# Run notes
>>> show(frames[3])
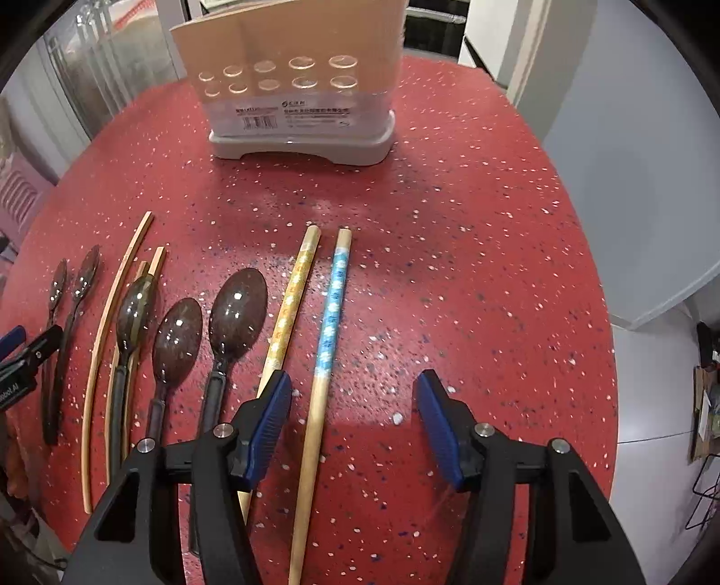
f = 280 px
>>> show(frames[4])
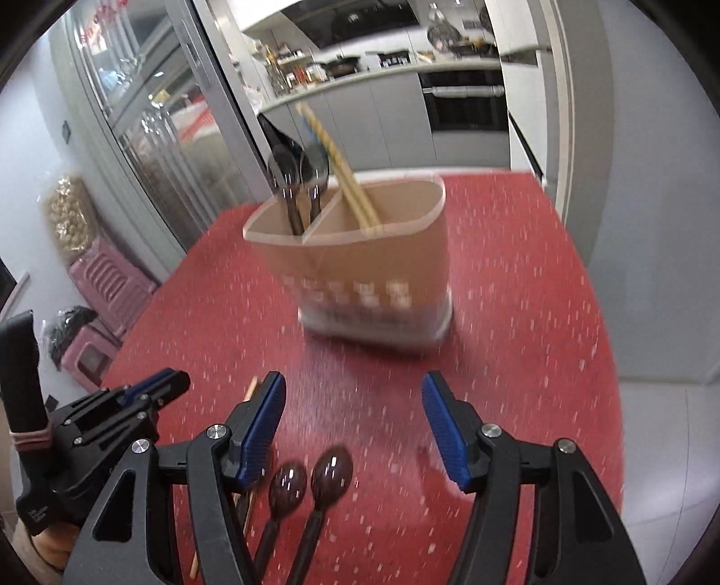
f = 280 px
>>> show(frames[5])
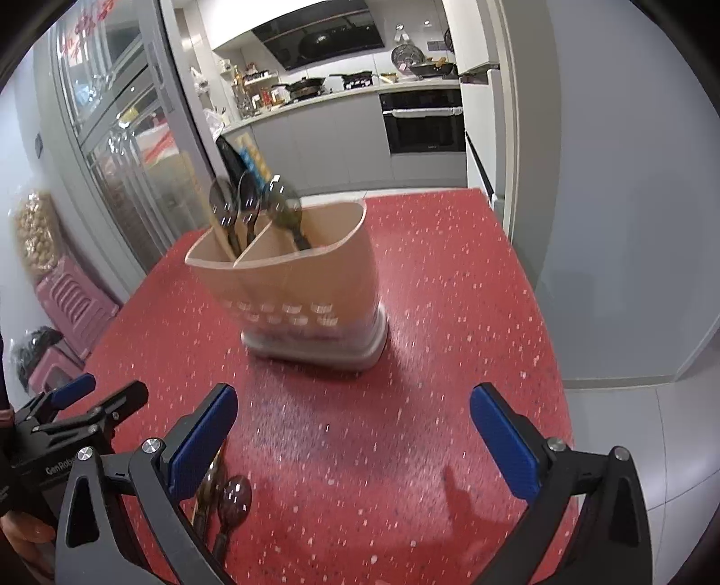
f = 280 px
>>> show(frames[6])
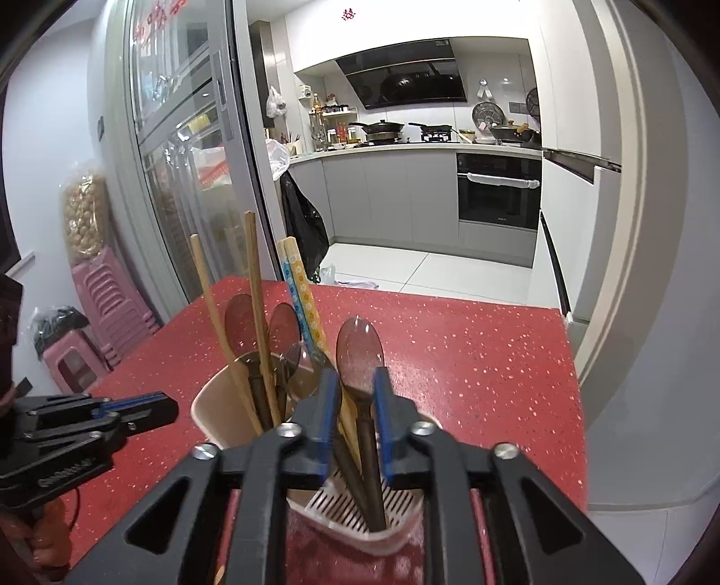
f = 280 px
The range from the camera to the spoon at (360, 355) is 16 cm.
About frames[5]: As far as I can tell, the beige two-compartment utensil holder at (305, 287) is 18 cm from the camera.
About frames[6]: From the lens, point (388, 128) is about 174 cm away.
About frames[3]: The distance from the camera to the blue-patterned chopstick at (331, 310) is 14 cm.
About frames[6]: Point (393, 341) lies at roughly 39 cm from the camera.
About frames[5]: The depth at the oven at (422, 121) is 146 cm.
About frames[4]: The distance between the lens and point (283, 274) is 23 cm.
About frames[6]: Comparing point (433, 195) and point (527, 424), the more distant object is point (433, 195).
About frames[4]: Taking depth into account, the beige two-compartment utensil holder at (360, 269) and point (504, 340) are 15 cm apart.
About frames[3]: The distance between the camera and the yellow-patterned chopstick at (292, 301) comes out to 14 cm.
